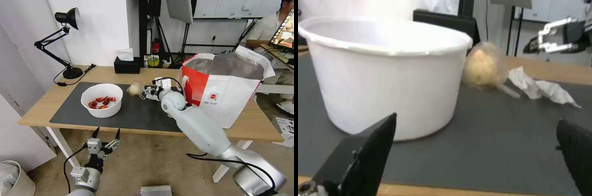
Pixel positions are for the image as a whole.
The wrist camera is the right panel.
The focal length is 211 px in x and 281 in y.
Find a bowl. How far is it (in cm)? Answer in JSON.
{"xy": [386, 77], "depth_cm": 21.3}
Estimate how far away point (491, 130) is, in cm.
31.8
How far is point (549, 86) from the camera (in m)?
0.458
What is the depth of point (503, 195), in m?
0.215
